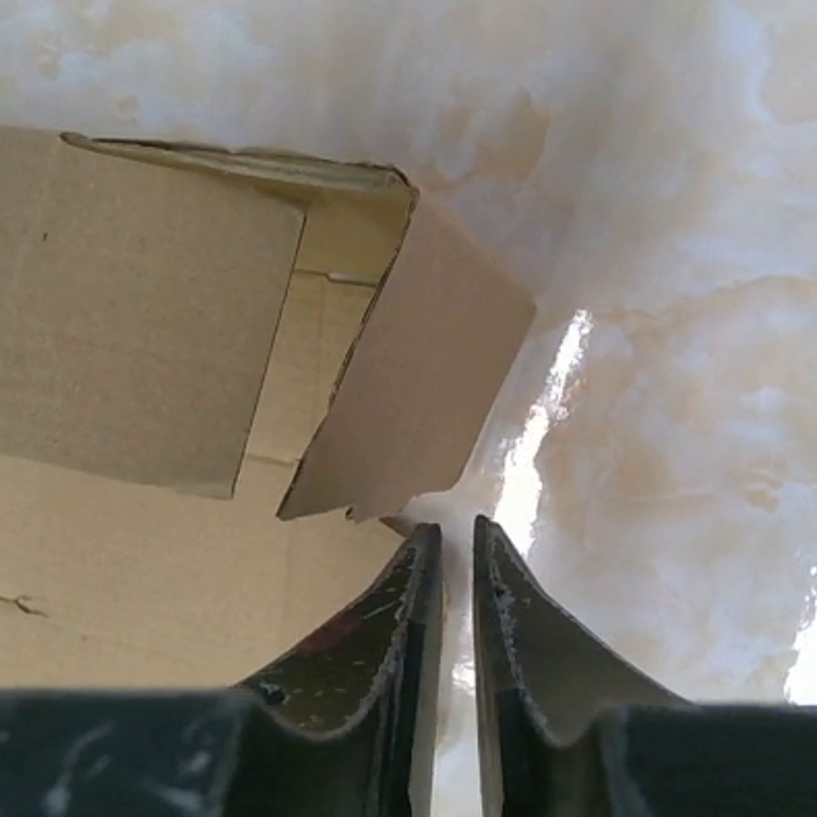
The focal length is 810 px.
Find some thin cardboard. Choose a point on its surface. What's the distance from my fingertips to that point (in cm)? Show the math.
Where the fingertips would meet: at (457, 541), depth ≈ 14.9 cm
Thin cardboard: at (48, 298), depth ≈ 11.5 cm
Ahead = object depth − fingertip depth = 11.5 − 14.9 = -3.4 cm
Right of the fingertips ≈ -5.7 cm
Down from the fingertips ≈ -3.9 cm
Straight-line distance = √(ahead² + right² + down²) = √((-3.4)² + (-5.7)² + (-3.9)²) = 7.7 cm
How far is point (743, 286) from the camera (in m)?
0.181
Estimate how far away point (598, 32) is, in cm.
18.2
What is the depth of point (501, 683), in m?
0.081
